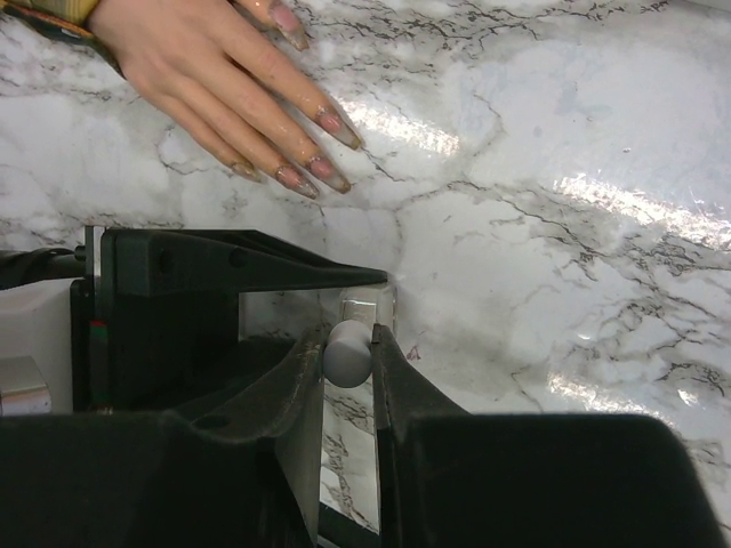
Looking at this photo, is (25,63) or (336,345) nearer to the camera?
(336,345)

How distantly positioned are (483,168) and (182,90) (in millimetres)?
158

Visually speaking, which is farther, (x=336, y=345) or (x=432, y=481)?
(x=336, y=345)

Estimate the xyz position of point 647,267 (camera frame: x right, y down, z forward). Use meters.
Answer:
(0.125, -0.004, 0.199)

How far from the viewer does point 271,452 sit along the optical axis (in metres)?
0.059

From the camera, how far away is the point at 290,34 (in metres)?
0.218

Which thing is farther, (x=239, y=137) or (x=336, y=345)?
(x=239, y=137)

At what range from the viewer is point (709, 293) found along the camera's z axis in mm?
193

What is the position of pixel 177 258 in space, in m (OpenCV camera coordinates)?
(-0.066, -0.006, 0.156)

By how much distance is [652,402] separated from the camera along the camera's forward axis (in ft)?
0.672

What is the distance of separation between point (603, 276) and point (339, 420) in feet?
0.512

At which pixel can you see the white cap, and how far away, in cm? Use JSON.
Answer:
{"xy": [348, 352], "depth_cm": 13.6}

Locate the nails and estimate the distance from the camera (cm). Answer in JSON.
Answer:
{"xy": [331, 120], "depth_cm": 21.9}

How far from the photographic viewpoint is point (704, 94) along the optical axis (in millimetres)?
185

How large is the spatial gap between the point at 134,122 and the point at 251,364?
17.2 centimetres

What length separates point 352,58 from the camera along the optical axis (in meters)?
0.226

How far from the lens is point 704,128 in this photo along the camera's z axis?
0.612 feet

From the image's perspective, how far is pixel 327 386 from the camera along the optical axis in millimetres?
252

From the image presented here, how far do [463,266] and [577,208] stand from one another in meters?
0.058
